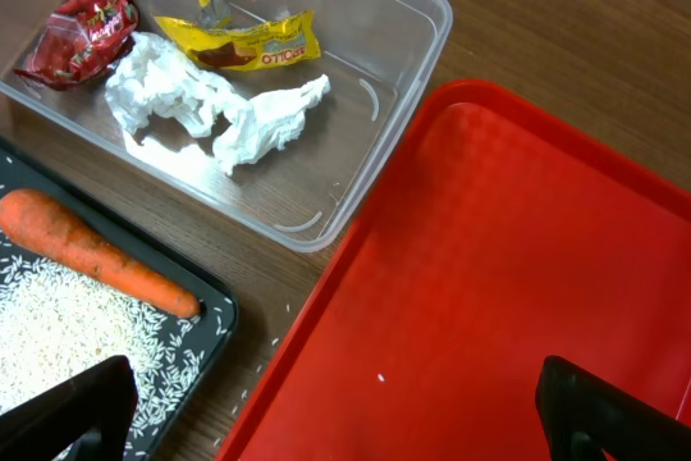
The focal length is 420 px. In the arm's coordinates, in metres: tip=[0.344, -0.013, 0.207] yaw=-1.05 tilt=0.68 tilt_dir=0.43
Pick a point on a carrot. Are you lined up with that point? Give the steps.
Carrot: pixel (36, 222)
Where the gripper would land if lowered straight down: (315, 342)
Error right in the picture ≈ -0.191 m
Error up in the picture ≈ 0.076 m
Picture right, in the arm's axes = (cos(yaw), sin(yaw)) = (cos(-1.05), sin(-1.05)) = (0.498, -0.867)
Picture up, in the arm's axes = (-sin(yaw), cos(yaw)) = (0.867, 0.498)
Move = error right × picture right + error up × picture up = -0.191 × (0.498, -0.867) + 0.076 × (0.867, 0.498) = (-0.029, 0.203) m
Target = tip + move = (0.344, -0.013) + (-0.029, 0.203) = (0.315, 0.190) m
Length of the move = √((-0.029)² + 0.203²) = 0.205 m
Lined up (within 0.02 m)? 0.205 ≥ 0.02, so no
